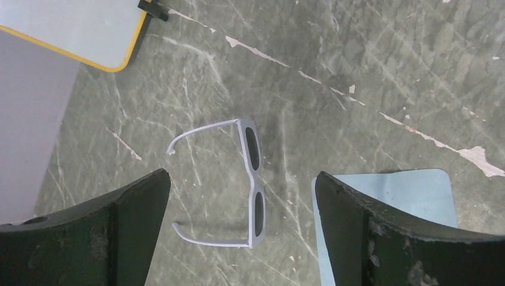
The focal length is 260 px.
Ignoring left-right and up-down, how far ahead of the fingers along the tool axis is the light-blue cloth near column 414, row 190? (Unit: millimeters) Approximately 43 mm.
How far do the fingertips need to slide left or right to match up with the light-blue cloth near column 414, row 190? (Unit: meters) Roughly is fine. Right by 0.17 m.
